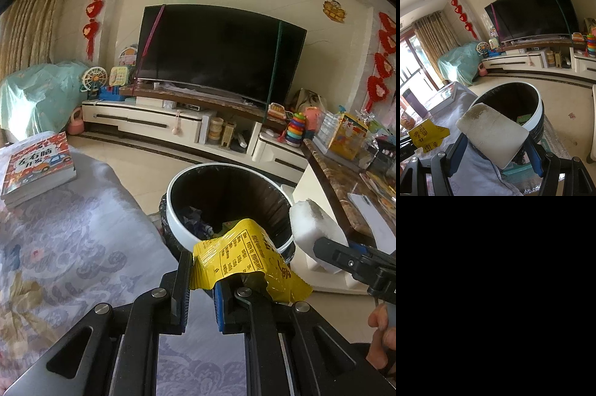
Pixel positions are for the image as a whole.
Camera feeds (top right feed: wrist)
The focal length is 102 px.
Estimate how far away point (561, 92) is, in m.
0.79
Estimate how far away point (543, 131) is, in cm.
23.1
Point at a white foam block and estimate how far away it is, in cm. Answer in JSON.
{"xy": [492, 135], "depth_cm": 9.0}
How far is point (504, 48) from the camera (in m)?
1.20
